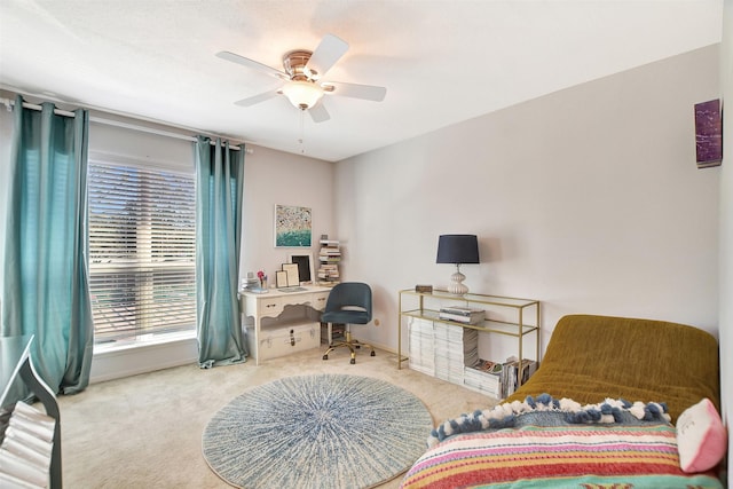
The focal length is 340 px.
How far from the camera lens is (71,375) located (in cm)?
289

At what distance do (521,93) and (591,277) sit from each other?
1.52 meters

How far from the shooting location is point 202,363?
3.54m

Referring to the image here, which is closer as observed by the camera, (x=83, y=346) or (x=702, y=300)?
(x=702, y=300)

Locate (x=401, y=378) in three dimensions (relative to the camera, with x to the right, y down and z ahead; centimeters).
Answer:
(33, 128, 321)

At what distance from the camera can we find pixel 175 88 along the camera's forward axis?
102 inches

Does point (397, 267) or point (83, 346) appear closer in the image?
point (83, 346)

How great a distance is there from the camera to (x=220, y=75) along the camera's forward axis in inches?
93.8

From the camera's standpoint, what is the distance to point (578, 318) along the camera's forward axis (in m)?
2.29

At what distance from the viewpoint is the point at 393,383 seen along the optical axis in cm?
310

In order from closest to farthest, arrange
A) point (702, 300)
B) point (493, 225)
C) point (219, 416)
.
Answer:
1. point (702, 300)
2. point (219, 416)
3. point (493, 225)

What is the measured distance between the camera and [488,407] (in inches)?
103

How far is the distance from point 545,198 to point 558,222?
0.22m

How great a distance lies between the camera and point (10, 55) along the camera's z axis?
217 cm

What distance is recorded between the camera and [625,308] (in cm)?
232

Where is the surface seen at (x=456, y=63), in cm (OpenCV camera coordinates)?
(60, -120, 223)

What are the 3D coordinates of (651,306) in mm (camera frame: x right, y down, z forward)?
(1882, 409, 2225)

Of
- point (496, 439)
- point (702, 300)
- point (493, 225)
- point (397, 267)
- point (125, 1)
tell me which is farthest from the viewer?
point (397, 267)

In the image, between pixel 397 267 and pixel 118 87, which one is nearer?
pixel 118 87

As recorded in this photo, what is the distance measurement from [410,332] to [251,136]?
9.09 feet

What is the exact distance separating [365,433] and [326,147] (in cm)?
312

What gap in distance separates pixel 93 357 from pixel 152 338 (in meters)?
0.52

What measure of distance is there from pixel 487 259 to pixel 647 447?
205cm
